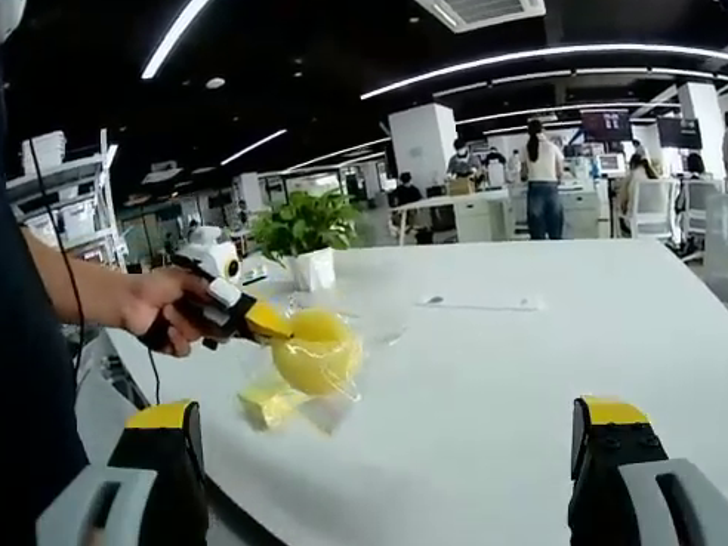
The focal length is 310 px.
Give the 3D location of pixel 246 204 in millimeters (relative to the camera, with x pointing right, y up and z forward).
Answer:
(-2190, 1246, 5409)

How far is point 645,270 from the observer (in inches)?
23.26

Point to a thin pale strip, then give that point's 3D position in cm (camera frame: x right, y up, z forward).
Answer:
(481,302), at (26.8, -6.9, 67.8)

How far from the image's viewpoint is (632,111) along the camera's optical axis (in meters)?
3.357

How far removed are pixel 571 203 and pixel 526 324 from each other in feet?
8.846

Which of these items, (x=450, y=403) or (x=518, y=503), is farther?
(x=450, y=403)

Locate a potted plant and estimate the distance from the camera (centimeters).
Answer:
[304,230], 92.2 centimeters

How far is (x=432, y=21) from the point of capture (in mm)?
2399

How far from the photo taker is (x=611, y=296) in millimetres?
529

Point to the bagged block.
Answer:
[268, 401]

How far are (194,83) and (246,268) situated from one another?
9.172 ft

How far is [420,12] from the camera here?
2.233 m

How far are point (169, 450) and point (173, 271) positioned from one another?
0.934ft

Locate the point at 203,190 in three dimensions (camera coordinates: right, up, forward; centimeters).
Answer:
(-331.3, 167.1, 564.6)

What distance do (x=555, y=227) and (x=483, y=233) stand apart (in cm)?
86.6

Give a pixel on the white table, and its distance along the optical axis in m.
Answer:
[534, 378], 0.377 m

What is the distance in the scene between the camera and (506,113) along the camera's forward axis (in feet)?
16.251

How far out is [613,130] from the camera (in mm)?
2078

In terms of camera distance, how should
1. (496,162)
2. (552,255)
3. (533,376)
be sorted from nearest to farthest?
(533,376), (552,255), (496,162)

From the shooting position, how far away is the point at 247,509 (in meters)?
0.249

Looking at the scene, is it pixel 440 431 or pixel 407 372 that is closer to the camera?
pixel 440 431
